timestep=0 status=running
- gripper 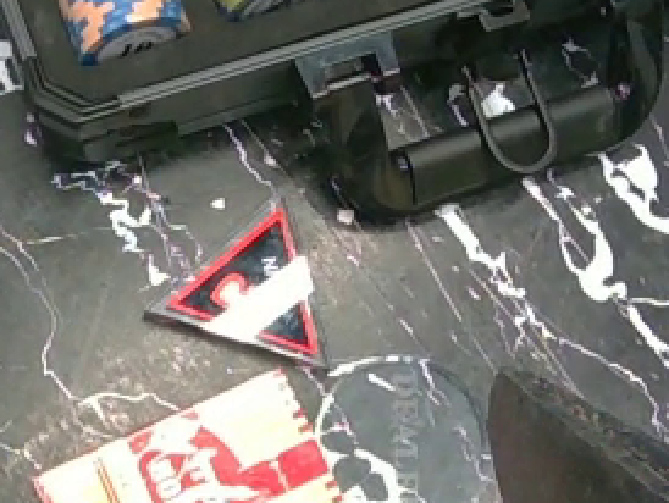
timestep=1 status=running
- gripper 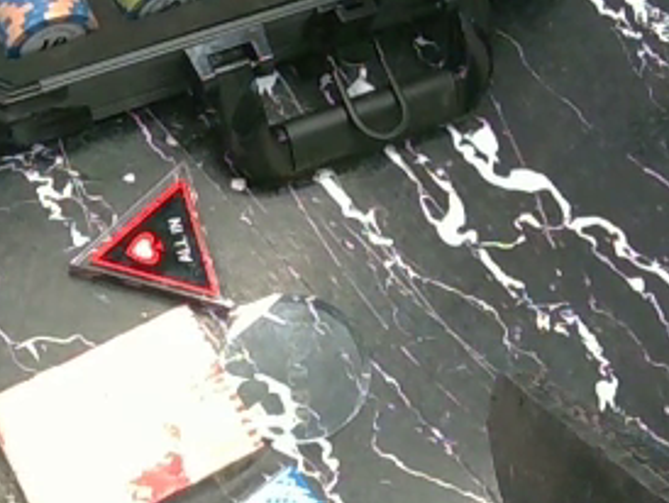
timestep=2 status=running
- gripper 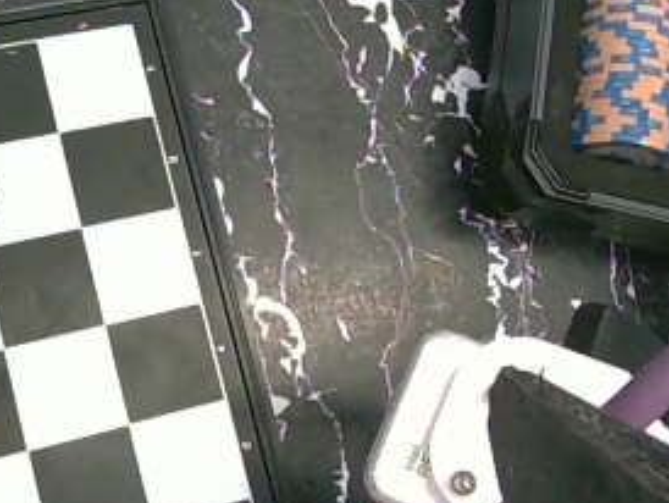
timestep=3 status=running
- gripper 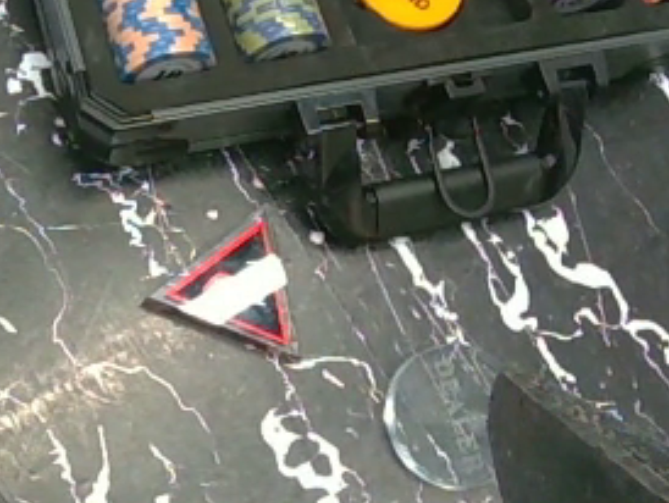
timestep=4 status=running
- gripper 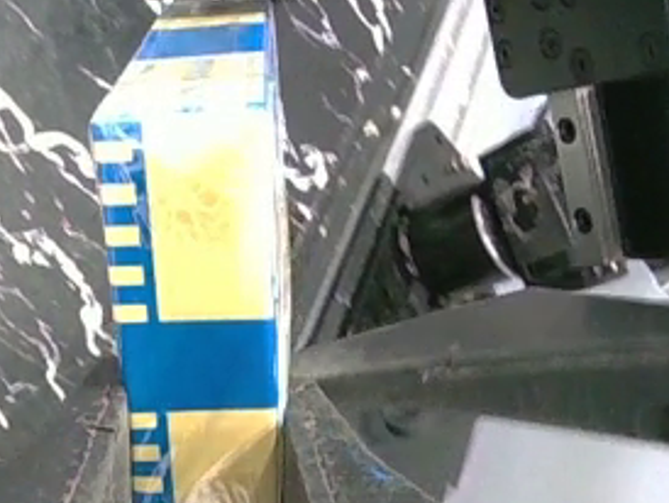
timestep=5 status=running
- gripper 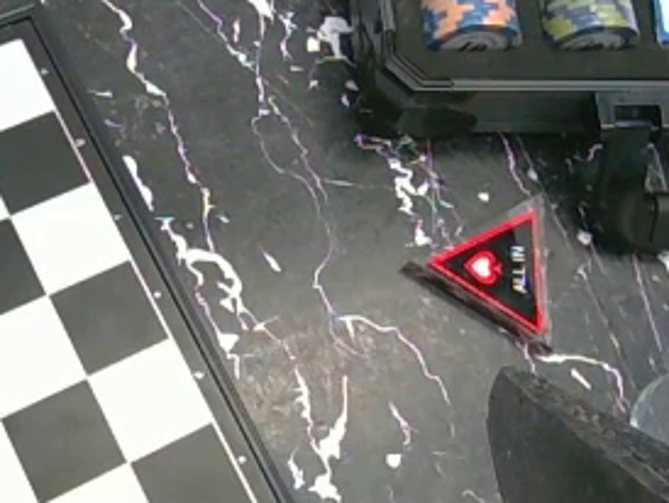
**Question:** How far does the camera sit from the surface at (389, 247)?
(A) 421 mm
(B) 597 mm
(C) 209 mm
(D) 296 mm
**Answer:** A

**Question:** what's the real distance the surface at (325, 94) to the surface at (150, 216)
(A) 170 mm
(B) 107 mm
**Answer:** B

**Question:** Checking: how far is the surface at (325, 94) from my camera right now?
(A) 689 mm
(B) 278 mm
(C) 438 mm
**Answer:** C

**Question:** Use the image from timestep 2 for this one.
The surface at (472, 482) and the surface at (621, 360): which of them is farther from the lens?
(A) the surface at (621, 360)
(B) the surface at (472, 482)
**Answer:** A

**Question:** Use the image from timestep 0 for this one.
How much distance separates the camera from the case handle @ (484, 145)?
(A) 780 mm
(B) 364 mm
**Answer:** B

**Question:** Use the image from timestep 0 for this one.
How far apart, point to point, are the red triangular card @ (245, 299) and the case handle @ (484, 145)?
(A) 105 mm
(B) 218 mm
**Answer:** A

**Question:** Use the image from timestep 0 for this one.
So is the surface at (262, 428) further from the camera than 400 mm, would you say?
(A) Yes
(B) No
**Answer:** B

